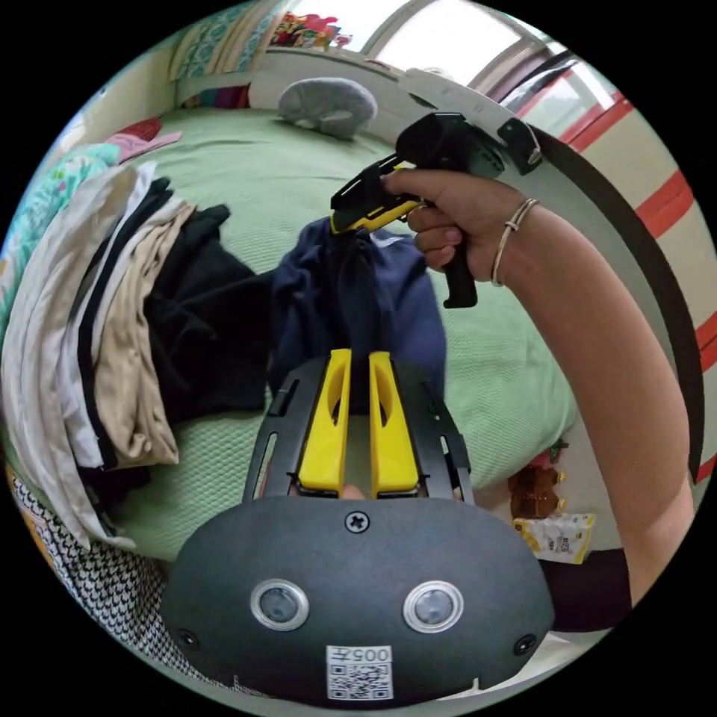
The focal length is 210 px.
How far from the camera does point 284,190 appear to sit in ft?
1.087

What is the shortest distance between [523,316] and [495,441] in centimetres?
47.6

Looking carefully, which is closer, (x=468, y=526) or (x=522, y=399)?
(x=468, y=526)

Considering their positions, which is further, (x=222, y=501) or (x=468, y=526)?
(x=222, y=501)

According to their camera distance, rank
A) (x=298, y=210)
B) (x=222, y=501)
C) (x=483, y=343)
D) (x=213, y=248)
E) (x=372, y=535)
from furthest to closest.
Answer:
(x=483, y=343) → (x=298, y=210) → (x=213, y=248) → (x=222, y=501) → (x=372, y=535)

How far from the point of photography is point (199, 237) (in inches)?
7.52

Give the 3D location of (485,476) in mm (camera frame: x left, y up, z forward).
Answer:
(-242, -215, 326)

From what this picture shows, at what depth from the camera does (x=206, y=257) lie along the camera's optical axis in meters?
0.201

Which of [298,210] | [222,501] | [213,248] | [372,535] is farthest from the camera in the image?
[298,210]

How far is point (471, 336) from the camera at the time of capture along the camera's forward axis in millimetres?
398

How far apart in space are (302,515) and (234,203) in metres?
0.455

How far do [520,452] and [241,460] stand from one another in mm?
564

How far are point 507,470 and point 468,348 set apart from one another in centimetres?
29.5

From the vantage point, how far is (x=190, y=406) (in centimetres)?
17.8

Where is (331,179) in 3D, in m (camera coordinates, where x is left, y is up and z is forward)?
(0.076, 0.477, 0.414)

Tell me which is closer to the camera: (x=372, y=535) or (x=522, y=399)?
(x=372, y=535)

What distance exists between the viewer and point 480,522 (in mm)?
44

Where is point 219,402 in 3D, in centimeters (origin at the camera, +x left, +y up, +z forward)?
(15.3, -4.2, 19.4)

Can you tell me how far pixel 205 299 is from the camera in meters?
0.182

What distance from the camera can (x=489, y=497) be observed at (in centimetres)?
99.1

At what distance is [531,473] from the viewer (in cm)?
97.0

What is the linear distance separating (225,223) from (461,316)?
0.478 m

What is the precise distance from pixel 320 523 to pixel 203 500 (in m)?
0.234
